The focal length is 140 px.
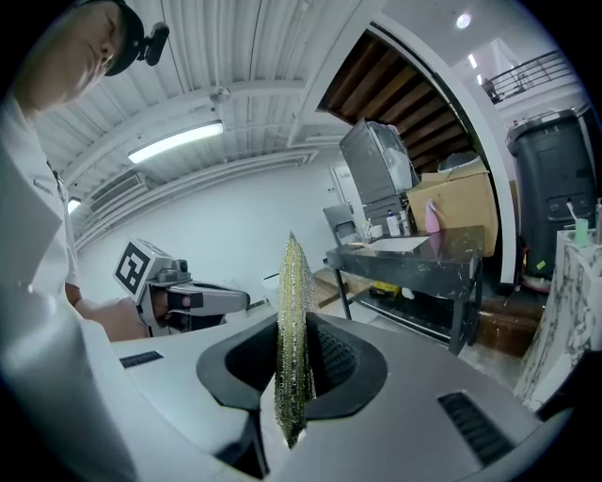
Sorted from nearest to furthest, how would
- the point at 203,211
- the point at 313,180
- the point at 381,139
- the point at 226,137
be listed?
the point at 381,139
the point at 226,137
the point at 203,211
the point at 313,180

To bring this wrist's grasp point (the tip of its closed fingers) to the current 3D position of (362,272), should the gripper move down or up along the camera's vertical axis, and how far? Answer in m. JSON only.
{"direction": "down", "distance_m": 0.146}

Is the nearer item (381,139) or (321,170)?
(381,139)

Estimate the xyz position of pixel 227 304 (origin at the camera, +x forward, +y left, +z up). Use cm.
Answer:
(15.3, 8.7, -7.8)

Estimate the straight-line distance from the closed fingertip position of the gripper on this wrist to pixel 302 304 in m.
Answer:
0.02

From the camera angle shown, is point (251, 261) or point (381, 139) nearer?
point (381, 139)

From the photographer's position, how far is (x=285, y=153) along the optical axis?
2387 millimetres

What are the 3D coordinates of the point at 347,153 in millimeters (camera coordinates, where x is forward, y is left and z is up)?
(1481, -576, 1027)

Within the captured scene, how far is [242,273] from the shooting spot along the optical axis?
2.48 m

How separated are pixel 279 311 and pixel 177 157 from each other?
2871mm

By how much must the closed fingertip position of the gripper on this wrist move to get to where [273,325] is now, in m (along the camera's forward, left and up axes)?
(-0.023, 0.010, -0.002)

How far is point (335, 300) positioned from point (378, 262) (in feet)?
4.60

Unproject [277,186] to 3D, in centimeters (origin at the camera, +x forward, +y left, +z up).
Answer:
(276.9, 42.6, 109.4)

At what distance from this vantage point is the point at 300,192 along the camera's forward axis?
2.90 metres

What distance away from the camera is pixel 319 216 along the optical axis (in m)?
2.98

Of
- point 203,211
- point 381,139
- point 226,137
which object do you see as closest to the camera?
point 381,139

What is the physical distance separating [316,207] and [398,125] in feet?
6.90

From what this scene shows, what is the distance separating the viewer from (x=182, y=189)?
83.33 inches

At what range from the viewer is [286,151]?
243.3 centimetres

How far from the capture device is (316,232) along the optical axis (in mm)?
2935

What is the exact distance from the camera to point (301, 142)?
2300 mm

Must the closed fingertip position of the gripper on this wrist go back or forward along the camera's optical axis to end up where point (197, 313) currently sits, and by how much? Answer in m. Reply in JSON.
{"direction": "forward", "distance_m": 0.027}

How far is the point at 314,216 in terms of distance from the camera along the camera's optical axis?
2.95 meters

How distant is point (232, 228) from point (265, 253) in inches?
30.60

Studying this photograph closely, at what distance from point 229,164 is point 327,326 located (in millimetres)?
2716

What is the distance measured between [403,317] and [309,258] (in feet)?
7.12

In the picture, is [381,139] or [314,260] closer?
[381,139]
